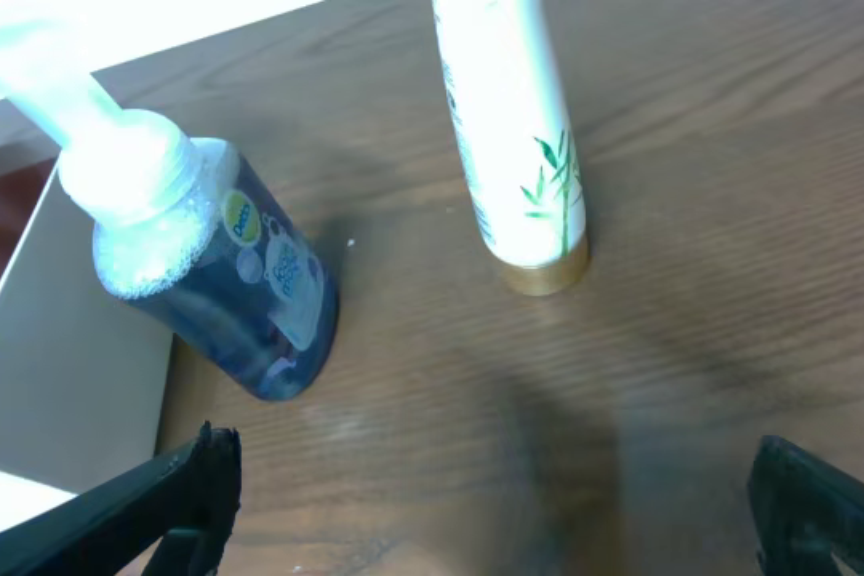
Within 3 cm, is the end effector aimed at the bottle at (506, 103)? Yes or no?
no
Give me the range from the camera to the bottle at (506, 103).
17.2 cm
